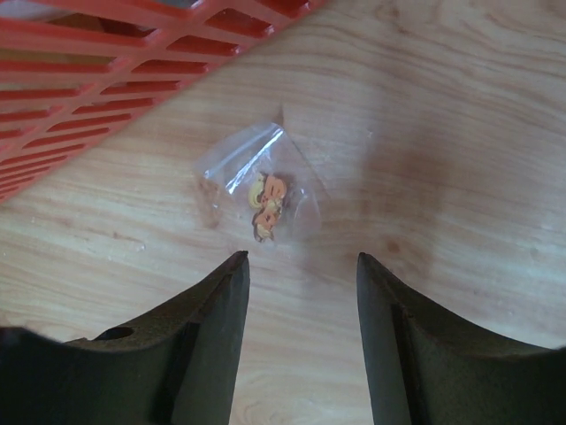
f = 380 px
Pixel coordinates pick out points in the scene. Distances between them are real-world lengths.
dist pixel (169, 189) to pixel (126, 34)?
About 4.2 inches apart.
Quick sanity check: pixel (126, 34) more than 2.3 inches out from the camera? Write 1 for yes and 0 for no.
1
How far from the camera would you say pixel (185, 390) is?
Looks like 2.8 inches.
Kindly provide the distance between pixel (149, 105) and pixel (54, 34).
Around 3.7 inches, point to point.
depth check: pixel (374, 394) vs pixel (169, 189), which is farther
Pixel (169, 189) is further.
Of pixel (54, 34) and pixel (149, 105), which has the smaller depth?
The nearer one is pixel (54, 34).
